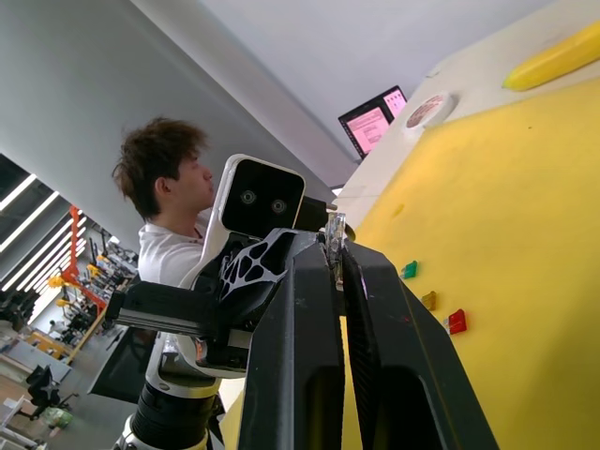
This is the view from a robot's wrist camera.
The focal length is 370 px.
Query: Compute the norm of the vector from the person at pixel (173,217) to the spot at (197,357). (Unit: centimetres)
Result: Just about 82.4 cm.
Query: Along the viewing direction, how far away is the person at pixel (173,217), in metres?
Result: The depth is 0.935 m.
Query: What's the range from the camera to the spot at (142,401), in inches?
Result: Maybe 10.9 in.
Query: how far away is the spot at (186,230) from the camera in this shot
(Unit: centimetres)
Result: It's roughly 95.6 cm from the lens.
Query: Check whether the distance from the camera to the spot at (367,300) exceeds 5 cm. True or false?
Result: True.
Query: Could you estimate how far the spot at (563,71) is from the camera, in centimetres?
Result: 46.2 cm or so.
